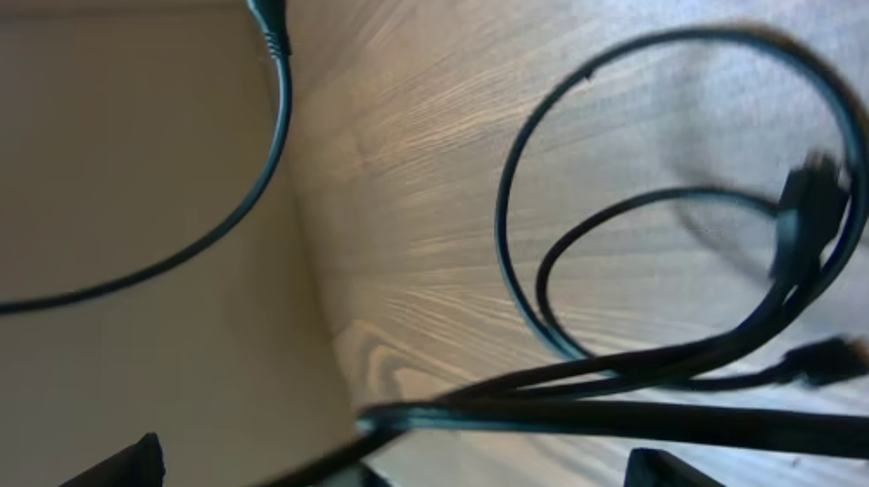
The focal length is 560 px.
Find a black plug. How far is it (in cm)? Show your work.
Location: (814, 196)
Edge pixels: (790, 281), (827, 155)
Size in pixels = √((827 − 790)² + (281 − 155)²) = 131 px
Real size ≈ 4.8 cm
Distance from the camera = focal length × real size ÷ size in pixels = 560 × 4.8 ÷ 131 = 20.5 cm
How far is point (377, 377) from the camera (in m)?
0.70
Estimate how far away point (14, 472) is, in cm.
65.7
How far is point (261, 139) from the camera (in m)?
0.78
